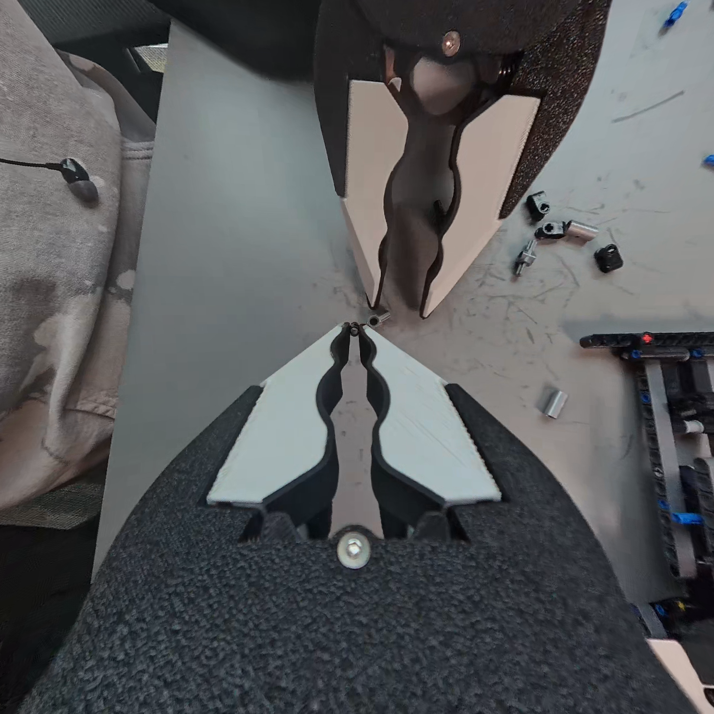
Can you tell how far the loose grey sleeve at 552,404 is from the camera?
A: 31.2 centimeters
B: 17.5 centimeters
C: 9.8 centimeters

B: 17.5 centimeters

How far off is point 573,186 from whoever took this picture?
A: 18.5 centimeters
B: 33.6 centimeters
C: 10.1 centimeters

A: 18.5 centimeters

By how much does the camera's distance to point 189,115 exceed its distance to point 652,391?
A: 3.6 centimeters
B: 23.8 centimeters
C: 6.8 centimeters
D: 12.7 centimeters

A: 3.6 centimeters

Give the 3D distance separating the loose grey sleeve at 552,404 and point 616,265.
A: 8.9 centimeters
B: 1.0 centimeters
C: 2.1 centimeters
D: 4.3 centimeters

A: 8.9 centimeters

